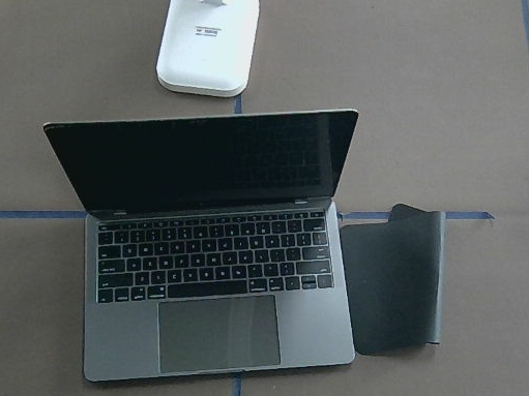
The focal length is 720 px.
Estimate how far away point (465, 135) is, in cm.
94.0
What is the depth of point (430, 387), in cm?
82.3
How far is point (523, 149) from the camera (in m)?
0.935
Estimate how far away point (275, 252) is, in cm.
86.8
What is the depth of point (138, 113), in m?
0.954
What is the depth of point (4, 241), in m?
0.888
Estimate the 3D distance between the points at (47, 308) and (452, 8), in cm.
69.3
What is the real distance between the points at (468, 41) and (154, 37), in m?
0.429
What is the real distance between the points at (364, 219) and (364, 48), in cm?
26.1
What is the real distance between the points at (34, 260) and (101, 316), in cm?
11.6
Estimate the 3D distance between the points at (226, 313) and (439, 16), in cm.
53.8
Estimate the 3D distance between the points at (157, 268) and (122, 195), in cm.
10.7
